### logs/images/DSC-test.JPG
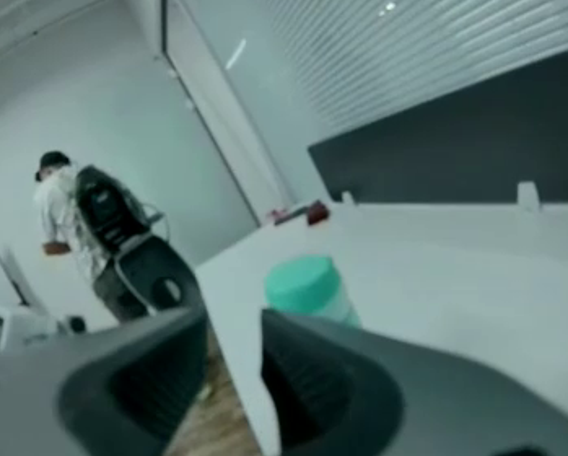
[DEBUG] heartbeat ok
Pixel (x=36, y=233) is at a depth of one thousand six hundred thirty millimetres.
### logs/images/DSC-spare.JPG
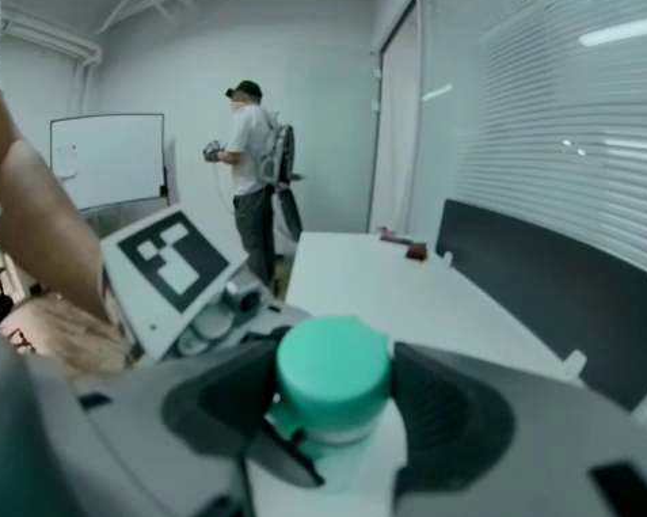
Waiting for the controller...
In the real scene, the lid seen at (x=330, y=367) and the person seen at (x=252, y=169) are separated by one thousand three hundred eighty-four millimetres, point to point.
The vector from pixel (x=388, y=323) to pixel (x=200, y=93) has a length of two thousand nine hundred thirty-five millimetres.
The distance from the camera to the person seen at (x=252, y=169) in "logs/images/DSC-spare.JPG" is one thousand two hundred twenty-four millimetres.
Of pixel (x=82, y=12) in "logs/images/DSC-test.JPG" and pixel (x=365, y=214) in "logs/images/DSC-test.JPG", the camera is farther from pixel (x=82, y=12) in "logs/images/DSC-test.JPG".
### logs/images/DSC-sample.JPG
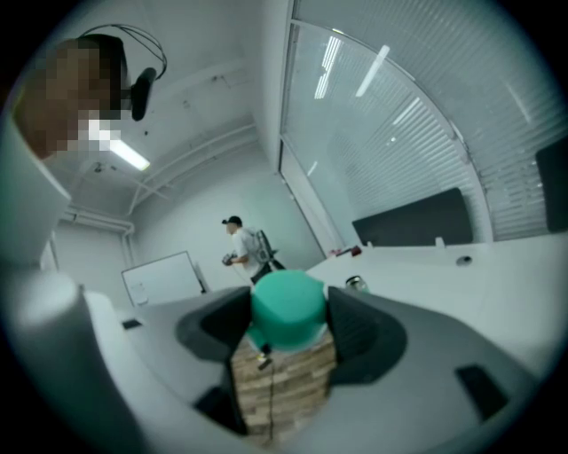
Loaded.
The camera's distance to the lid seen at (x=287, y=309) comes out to eighty millimetres.
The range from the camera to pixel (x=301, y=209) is two thousand four hundred seventy-six millimetres.
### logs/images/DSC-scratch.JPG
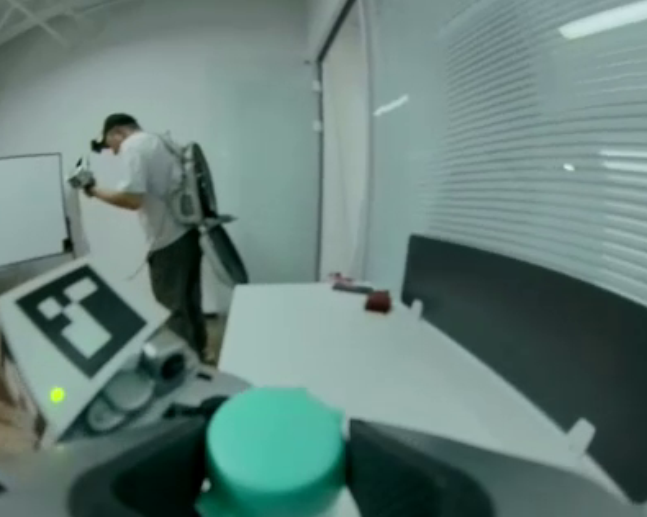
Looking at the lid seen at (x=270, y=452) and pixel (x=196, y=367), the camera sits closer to the lid seen at (x=270, y=452).
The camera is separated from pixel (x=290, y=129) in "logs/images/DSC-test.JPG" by nine hundred sixty-nine millimetres.
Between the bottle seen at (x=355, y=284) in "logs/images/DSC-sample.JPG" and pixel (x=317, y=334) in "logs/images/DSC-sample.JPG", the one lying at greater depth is the bottle seen at (x=355, y=284) in "logs/images/DSC-sample.JPG".
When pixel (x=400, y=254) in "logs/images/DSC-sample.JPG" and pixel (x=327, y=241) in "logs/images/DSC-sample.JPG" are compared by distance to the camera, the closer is pixel (x=400, y=254) in "logs/images/DSC-sample.JPG".
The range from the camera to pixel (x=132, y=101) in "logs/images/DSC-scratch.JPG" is one thousand seven hundred forty-two millimetres.
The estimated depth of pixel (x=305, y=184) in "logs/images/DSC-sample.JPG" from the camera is two thousand five hundred thirteen millimetres.
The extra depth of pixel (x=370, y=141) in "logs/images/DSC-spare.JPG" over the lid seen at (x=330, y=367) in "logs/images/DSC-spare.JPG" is one thousand seven hundred thirty-two millimetres.
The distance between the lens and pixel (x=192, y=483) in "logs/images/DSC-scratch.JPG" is fifty-eight millimetres.
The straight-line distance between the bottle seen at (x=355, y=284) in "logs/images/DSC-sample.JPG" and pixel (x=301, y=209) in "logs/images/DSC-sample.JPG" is two thousand two hundred two millimetres.
